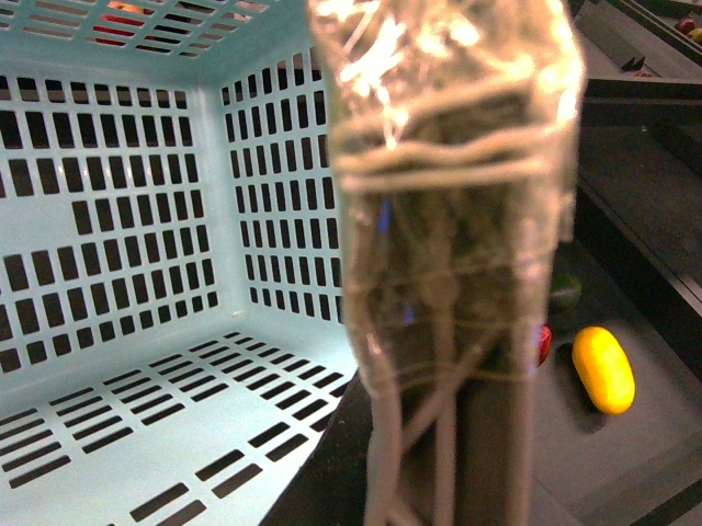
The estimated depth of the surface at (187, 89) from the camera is 13 inches.
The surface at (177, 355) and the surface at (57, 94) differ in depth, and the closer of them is the surface at (57, 94).
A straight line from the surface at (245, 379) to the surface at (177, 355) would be 3 inches long.
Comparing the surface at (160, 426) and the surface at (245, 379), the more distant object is the surface at (245, 379).
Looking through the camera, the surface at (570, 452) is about 23 inches away.
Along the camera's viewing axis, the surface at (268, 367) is 12 inches out.
